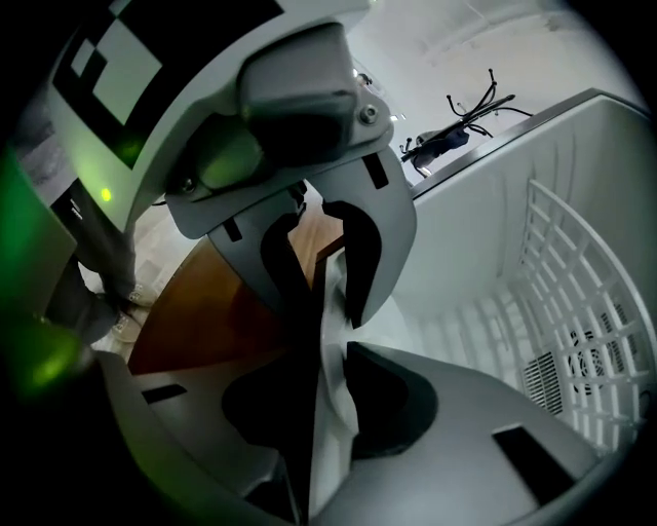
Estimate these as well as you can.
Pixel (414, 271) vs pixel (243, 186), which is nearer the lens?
pixel (243, 186)

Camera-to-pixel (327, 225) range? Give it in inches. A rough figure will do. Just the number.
11

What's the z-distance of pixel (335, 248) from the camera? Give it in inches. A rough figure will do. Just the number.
7

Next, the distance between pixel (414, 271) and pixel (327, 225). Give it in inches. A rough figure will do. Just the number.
7

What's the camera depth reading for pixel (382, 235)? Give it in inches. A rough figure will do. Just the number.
4

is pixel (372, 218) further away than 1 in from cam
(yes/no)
yes

